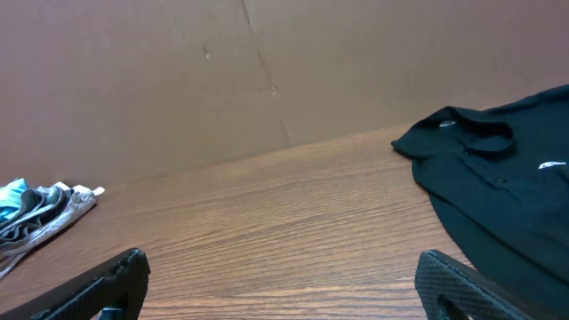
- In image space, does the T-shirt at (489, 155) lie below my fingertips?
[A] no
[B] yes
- [A]
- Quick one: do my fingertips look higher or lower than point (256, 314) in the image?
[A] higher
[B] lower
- [A]
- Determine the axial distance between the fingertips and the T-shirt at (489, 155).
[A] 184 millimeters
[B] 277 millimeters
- [B]
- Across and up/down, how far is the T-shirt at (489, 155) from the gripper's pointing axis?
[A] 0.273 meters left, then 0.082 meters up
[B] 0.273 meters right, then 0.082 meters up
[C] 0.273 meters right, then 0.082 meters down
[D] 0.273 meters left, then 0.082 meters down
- [C]
